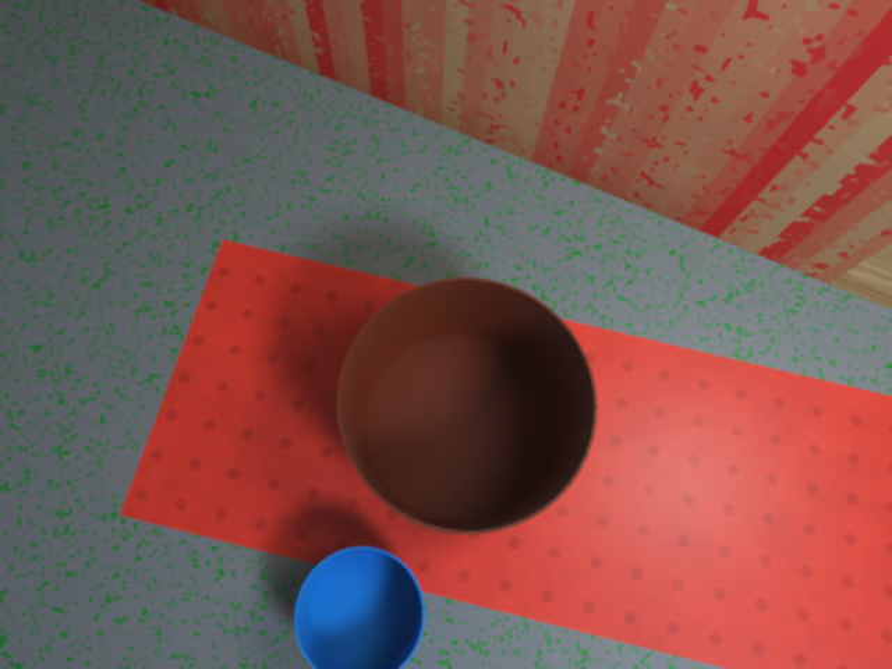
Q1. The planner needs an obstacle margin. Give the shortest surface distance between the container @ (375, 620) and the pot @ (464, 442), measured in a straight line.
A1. Approx. 27 mm

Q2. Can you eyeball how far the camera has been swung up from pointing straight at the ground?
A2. Approx. 18 degrees

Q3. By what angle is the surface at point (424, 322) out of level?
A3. Approx. 82 degrees

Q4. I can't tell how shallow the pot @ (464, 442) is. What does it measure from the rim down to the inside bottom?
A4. Approx. 102 mm

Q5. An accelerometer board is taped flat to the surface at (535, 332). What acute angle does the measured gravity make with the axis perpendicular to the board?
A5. Approx. 86 degrees

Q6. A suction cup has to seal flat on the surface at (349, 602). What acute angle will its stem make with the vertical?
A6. Approx. 0 degrees

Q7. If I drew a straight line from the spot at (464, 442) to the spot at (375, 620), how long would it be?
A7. Approx. 153 mm

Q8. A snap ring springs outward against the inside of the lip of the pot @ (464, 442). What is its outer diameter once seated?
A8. Approx. 176 mm

